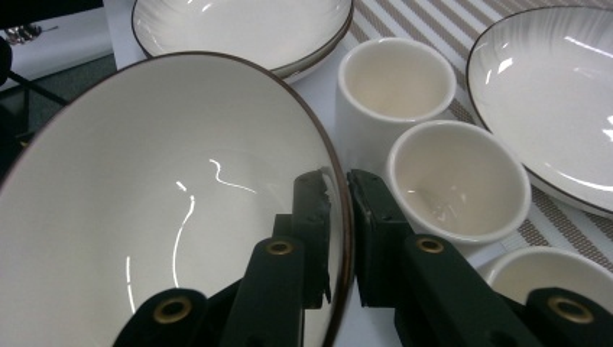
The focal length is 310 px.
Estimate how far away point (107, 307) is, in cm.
15.0
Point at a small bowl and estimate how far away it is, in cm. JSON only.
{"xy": [459, 184], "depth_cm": 17.6}
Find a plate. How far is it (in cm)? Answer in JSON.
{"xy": [539, 73], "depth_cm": 25.0}
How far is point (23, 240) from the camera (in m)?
0.122
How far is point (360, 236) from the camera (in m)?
0.082
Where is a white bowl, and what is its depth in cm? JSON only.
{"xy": [282, 33], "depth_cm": 28.4}
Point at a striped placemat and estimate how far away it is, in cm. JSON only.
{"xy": [446, 23], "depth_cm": 29.2}
